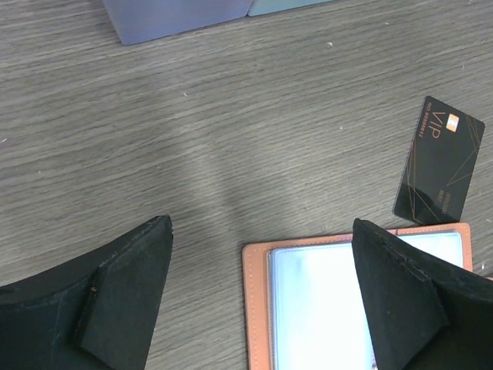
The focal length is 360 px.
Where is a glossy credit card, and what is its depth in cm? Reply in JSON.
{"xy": [432, 194], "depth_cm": 24.7}
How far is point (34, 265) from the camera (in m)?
0.181
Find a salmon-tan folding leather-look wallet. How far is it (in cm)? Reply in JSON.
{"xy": [278, 267], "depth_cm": 20.7}
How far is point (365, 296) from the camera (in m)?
0.131
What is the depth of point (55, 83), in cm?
18.5
